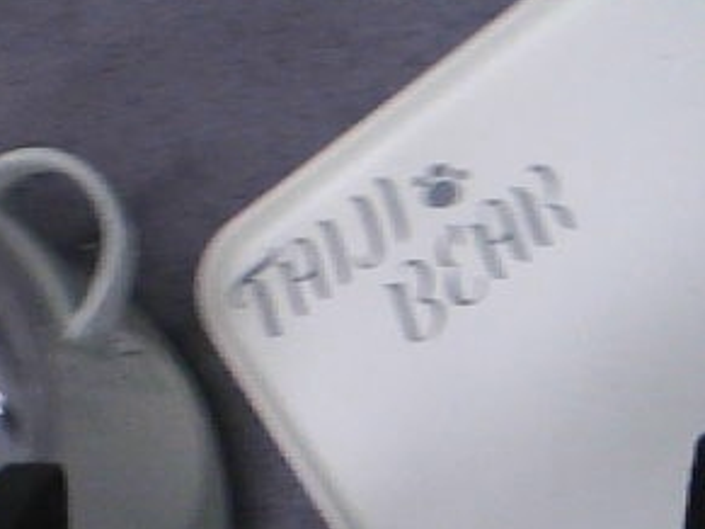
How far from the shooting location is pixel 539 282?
1.456 feet

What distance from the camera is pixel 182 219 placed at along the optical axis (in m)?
0.507

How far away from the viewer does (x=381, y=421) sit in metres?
0.443

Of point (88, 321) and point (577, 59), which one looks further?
point (577, 59)

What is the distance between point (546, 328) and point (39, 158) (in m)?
0.187

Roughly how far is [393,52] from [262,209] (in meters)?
0.089

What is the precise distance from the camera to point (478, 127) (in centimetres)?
47.5

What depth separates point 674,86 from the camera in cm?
45.5

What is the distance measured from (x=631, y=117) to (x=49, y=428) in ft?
0.810

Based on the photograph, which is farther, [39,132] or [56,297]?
[39,132]

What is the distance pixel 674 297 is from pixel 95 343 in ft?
0.664

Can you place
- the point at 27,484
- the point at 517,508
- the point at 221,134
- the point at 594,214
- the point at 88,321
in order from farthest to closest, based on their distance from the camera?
the point at 221,134
the point at 594,214
the point at 517,508
the point at 88,321
the point at 27,484

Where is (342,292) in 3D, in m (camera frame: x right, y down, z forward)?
(-0.004, 0.011, 0.467)

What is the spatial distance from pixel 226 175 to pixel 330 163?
0.051 metres

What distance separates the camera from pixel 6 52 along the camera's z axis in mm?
575

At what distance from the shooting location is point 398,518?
42.7 cm

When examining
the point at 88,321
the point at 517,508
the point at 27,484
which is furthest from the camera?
the point at 517,508

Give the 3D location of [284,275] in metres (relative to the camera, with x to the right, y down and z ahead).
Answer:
(-0.027, 0.004, 0.477)

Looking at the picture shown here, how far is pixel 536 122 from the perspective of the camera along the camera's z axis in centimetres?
46.7

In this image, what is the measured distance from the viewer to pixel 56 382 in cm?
34.2

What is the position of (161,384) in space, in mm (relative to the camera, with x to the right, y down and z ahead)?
(-64, 40, 406)

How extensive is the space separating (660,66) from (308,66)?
0.149 meters

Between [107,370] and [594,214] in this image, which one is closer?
[107,370]
